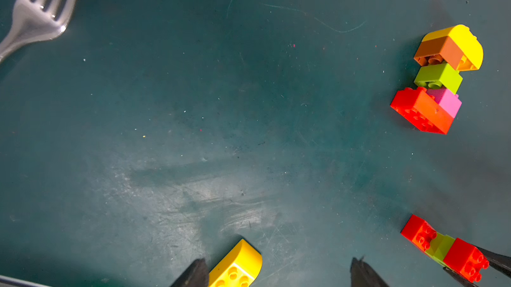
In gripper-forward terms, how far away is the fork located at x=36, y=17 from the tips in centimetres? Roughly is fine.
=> 10
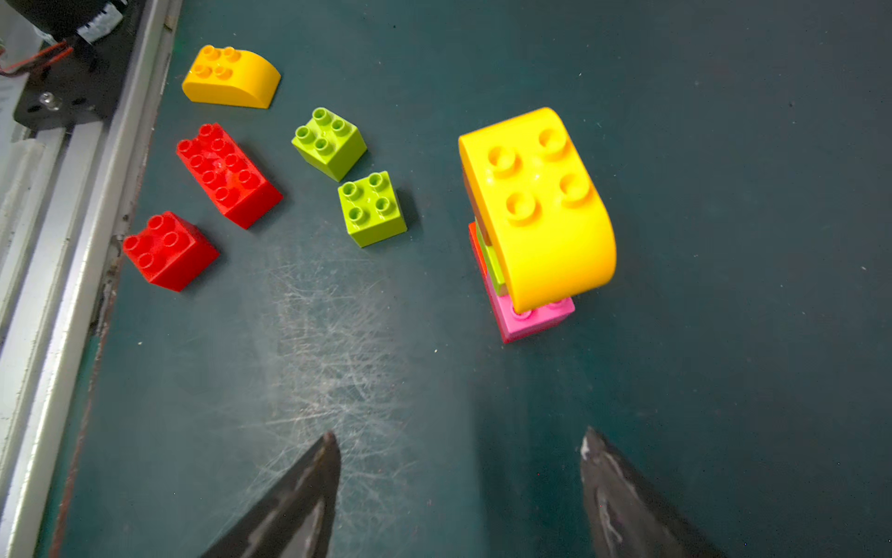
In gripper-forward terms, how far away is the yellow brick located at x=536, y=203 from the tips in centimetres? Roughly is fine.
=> 3
